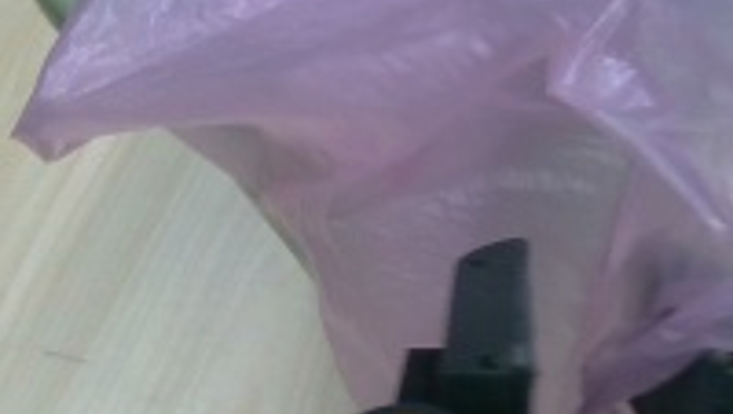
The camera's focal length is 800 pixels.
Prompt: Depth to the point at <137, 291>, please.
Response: 0.377 m

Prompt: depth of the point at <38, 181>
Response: 0.418 m

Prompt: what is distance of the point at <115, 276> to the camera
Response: 0.383 m

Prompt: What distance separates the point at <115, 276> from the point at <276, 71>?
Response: 0.307 m

